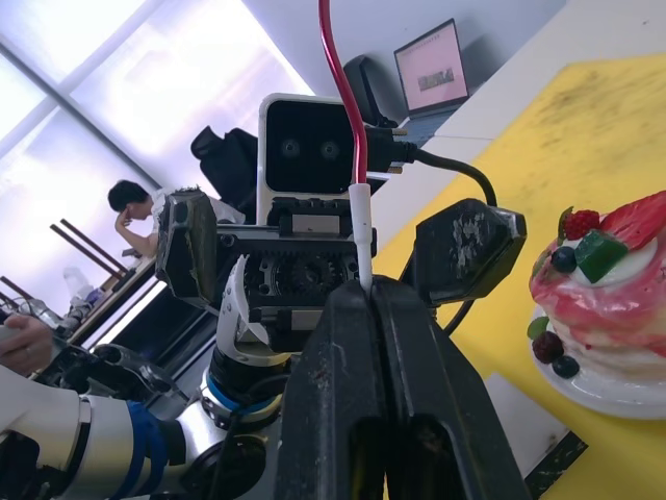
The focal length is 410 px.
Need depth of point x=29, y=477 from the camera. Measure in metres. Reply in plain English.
The image puts point x=29, y=477 at a depth of 0.225 m.

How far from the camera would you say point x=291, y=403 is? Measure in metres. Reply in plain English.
In camera coordinates, point x=291, y=403 has a depth of 0.061 m.

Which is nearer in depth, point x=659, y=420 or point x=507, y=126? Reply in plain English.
Weighing point x=659, y=420 against point x=507, y=126 for camera distance, the nearer is point x=659, y=420.

